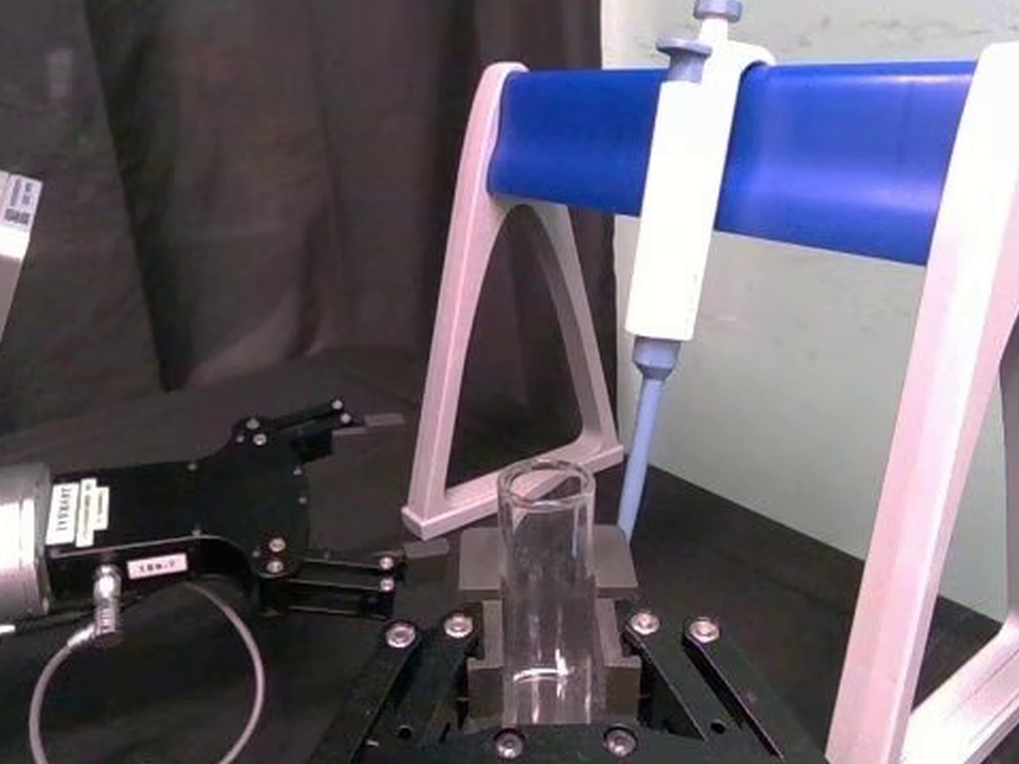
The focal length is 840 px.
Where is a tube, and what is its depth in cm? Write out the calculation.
Location: (545, 526)
Endpoints: (501, 604), (597, 598)
Apparent span = √((597 - 501)² + (604 - 598)²) = 96 px
Actual span ≈ 1.6 cm
Distance from the camera = focal length · actual span / apparent span = 840 · 1.6 / 96 = 14.0 cm
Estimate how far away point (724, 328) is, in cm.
87.7
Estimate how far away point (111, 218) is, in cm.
69.7
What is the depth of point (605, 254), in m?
0.926
